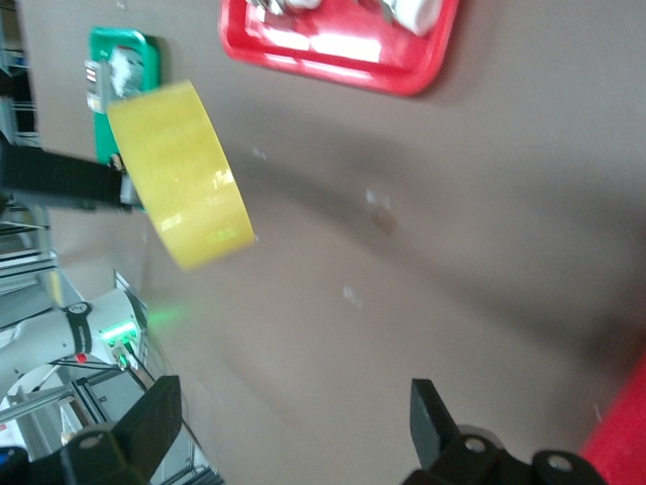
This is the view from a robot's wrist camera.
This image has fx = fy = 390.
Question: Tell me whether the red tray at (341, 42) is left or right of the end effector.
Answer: Right.

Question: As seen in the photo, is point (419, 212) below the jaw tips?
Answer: No.

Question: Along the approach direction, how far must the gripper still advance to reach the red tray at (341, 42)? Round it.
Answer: 0.29 meters.

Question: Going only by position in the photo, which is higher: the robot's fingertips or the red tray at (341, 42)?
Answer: The red tray at (341, 42).

